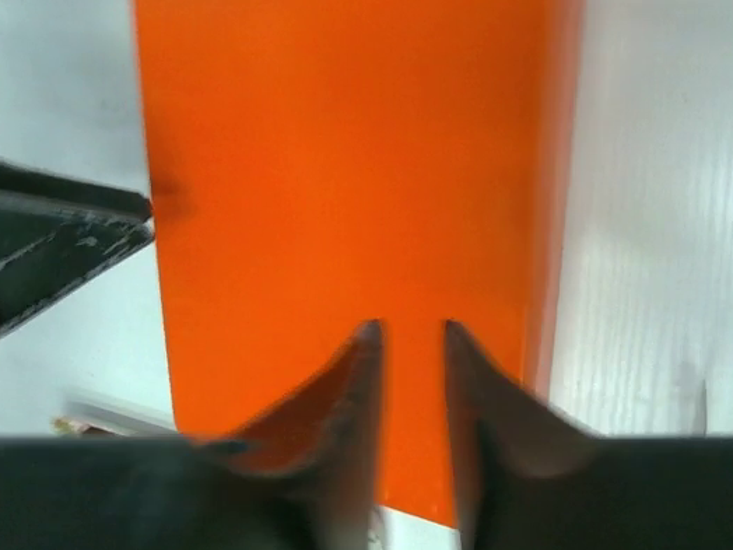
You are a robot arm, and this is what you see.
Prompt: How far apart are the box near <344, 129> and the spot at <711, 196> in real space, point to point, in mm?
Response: 161

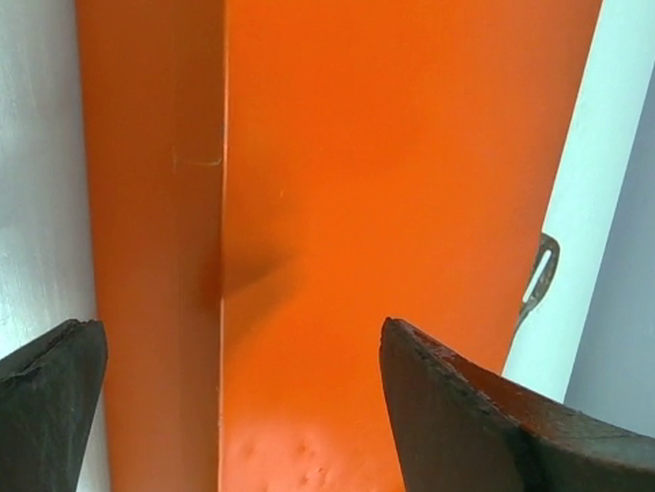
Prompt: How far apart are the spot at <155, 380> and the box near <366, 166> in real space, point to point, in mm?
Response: 93

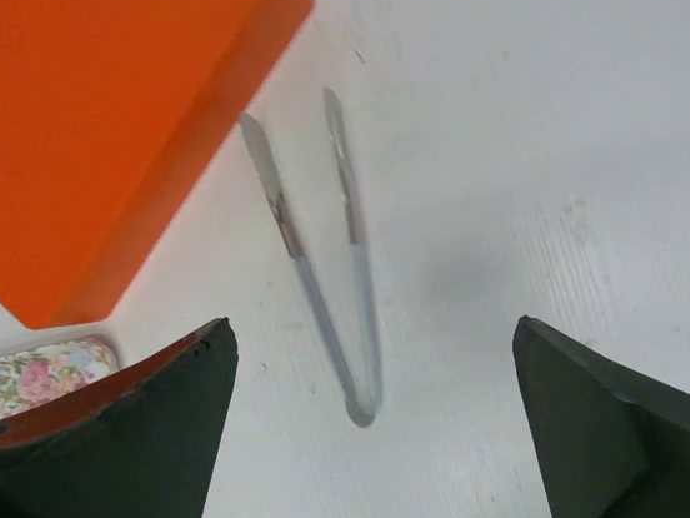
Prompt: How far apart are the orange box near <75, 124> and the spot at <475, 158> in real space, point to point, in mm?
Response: 284

